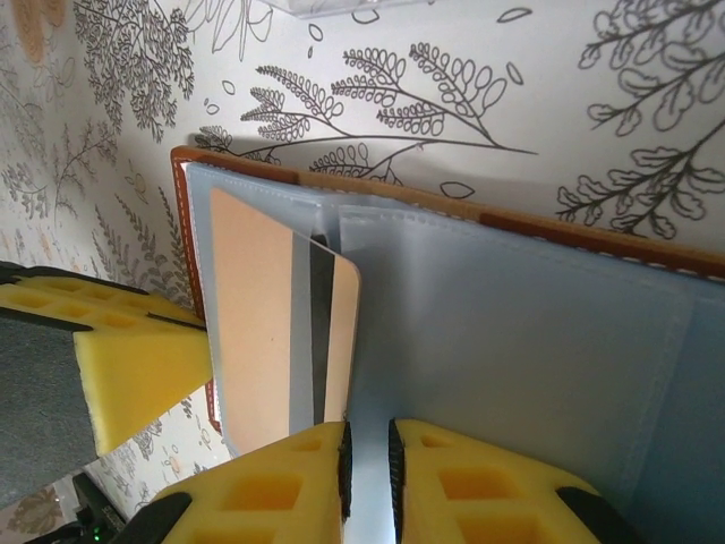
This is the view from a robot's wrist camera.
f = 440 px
Depth estimate for the tan card near (x=266, y=329), please. (in mm) A rough figure will do.
=> 114
Distance of the spot at pixel (x=88, y=400) relative to the tan card near (x=266, y=329), in mm? A rough figure will do.
=> 53
Is the spot at pixel (x=485, y=263) or is the spot at pixel (x=228, y=374) the farther one from the camera?
=> spot at pixel (x=228, y=374)
Distance between the spot at pixel (x=408, y=450) and the spot at pixel (x=188, y=147) please
(in mm) A rough figure will do.
=> 107
Estimate depth: the spot at pixel (x=188, y=147). (in mm) A rough figure will do.
=> 132
i need the depth for the spot at pixel (x=376, y=279)
(in mm) A rough figure will do.
=> 85
